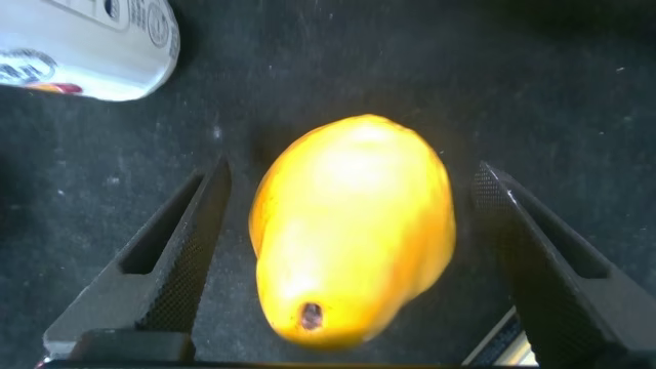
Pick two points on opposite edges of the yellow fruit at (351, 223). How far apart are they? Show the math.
Actual size ≈ 6.0 cm
Edges: (336, 122), (369, 338)
Size in the image = √((369 − 336)² + (338 − 122)²) = 219 px
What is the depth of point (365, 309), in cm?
7.0
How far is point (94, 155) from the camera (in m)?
0.14
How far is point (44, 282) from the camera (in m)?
0.15
